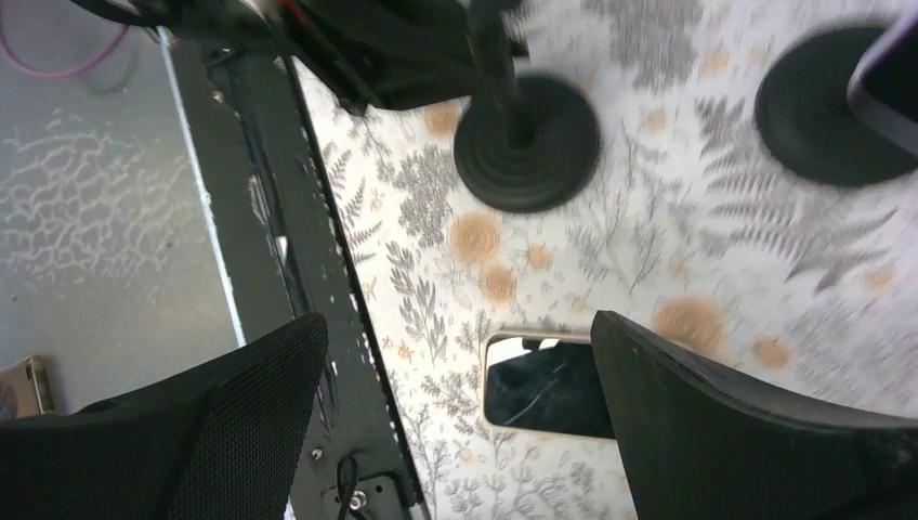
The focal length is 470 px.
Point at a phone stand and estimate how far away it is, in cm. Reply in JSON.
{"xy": [827, 146], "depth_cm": 30.0}
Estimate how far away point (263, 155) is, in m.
0.439
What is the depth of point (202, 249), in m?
0.450
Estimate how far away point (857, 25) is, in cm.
30.2
